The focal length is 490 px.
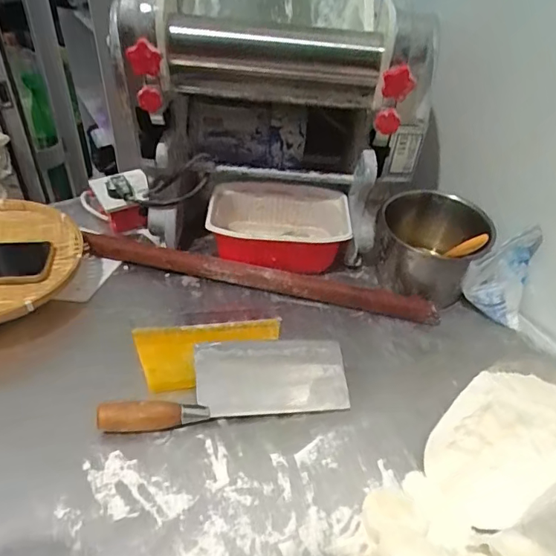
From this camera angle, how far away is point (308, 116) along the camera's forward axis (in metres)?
0.699

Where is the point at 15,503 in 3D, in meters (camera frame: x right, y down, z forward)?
(-0.255, 0.220, 0.476)

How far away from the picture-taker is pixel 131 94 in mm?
578

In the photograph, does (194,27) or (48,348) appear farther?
(48,348)

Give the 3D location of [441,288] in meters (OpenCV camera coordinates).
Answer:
(0.233, 0.014, 0.697)

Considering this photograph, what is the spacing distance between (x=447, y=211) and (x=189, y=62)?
418 mm

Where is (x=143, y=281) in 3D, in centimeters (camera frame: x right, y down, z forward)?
(-19.8, 0.5, 72.1)

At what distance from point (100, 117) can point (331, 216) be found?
2.802 feet

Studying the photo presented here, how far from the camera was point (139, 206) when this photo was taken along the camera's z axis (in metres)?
0.751

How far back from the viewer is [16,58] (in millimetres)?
1682

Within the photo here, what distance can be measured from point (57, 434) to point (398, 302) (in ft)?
1.511

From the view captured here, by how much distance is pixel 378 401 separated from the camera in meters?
0.582

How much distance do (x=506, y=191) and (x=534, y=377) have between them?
0.333 meters

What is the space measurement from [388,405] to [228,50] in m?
0.456

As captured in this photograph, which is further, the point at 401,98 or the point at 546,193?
the point at 546,193

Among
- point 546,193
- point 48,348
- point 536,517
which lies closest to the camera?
point 536,517

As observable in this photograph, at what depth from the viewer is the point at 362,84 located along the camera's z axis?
0.576 metres

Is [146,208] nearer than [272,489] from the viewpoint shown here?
No

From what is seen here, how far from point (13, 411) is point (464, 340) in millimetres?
579

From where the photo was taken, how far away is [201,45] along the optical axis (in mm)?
561

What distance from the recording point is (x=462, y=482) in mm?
498

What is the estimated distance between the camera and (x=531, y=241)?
640mm

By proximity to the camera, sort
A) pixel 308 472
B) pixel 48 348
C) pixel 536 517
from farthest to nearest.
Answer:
pixel 48 348
pixel 308 472
pixel 536 517
